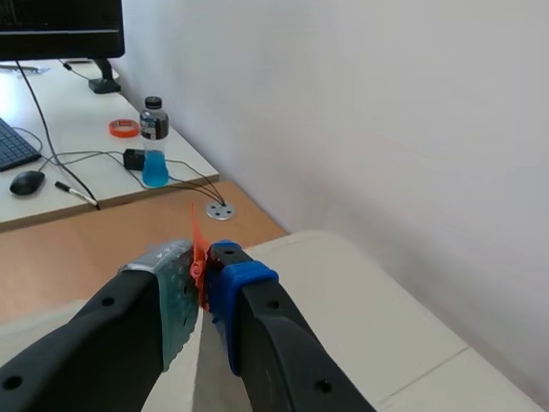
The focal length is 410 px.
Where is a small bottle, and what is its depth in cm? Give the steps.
Pixel: (154, 118)
Edge pixels: (154, 97), (154, 186)
Apparent size = 186 - 97 = 89 px
Actual size ≈ 22.4 cm
Distance = focal length × actual size / apparent size = 410 × 22.4 / 89 = 103.2 cm
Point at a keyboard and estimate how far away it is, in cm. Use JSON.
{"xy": [6, 149], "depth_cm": 108.9}
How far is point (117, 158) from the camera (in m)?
1.141
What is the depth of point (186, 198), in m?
1.055
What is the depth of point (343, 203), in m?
0.807
